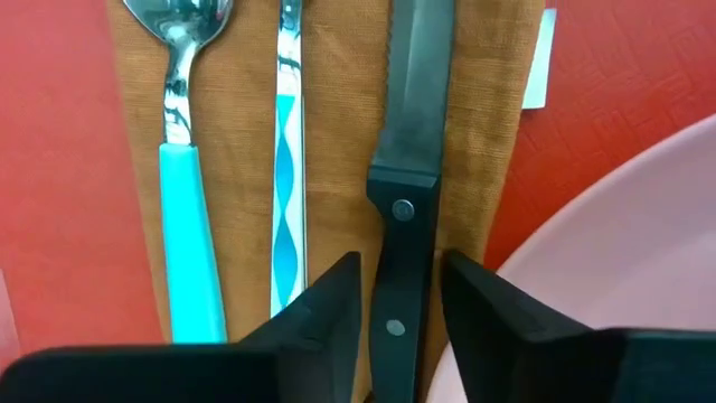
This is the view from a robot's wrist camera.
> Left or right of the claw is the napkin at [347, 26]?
left
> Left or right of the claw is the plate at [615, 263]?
right
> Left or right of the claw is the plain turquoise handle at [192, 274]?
left
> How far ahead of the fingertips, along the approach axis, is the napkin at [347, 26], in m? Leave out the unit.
0.006
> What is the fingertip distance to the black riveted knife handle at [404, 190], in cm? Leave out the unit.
2.7
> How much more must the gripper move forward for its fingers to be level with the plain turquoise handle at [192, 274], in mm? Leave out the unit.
8
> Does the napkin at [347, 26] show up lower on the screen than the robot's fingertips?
no
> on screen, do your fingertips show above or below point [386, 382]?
above
